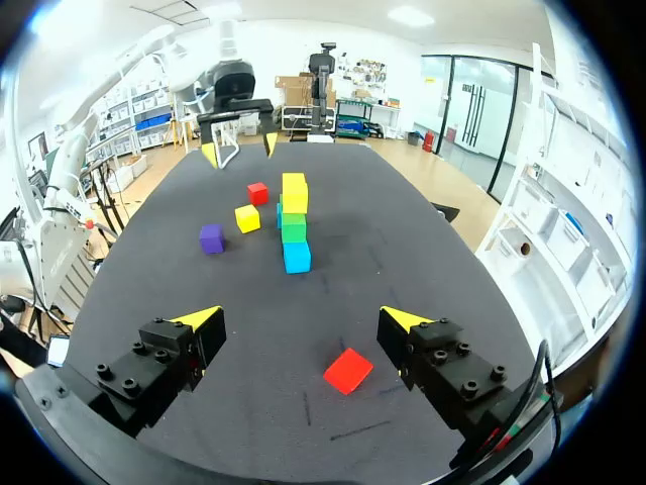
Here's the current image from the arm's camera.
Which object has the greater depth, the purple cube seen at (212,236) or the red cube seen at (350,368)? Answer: I think the purple cube.
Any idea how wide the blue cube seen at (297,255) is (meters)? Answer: 0.032m or so.
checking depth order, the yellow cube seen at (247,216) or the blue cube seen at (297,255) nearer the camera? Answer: Pretty sure it's the blue cube.
